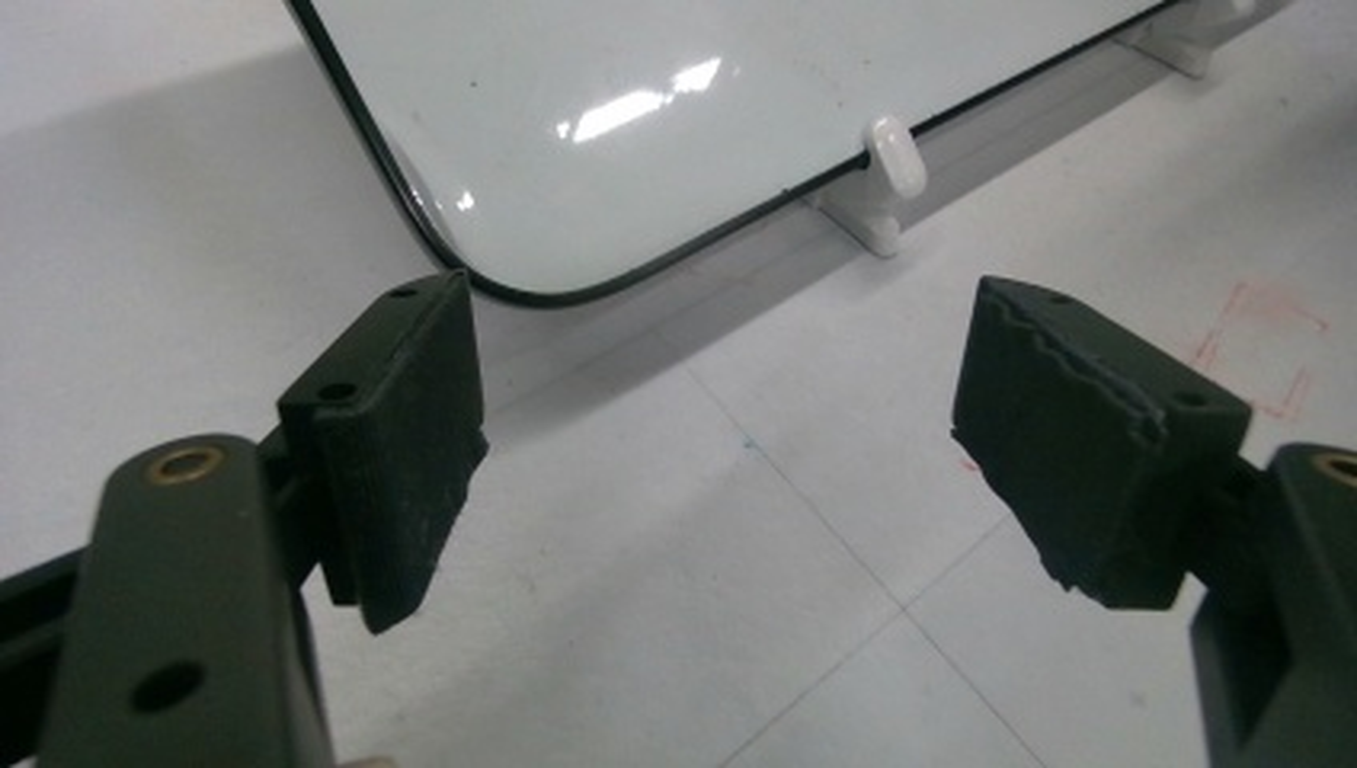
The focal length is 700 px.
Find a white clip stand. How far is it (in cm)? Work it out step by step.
Location: (865, 200)
Opposite edges: (850, 231), (915, 147)
Apparent size = sqrt((915 - 850)^2 + (231 - 147)^2) = 106 px
Physical size: about 3.0 cm
Distance = focal length * physical size / apparent size = 700 * 3.0 / 106 = 19.8 cm
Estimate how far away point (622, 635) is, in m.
0.14
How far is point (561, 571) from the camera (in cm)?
14.8
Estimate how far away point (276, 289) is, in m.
0.19
